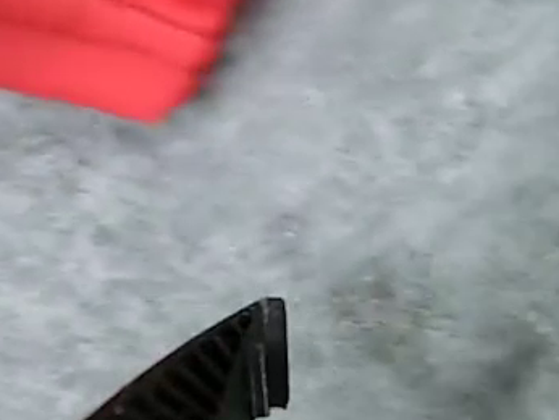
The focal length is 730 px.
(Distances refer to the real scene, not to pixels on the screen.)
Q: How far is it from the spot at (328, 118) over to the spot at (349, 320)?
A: Roughly 4.2 cm.
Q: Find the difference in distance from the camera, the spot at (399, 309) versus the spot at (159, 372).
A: The gap is 4.0 cm.
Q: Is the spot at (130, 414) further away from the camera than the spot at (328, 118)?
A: No
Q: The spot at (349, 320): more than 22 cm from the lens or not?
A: No
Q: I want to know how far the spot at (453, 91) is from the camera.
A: It's about 13.2 cm away.
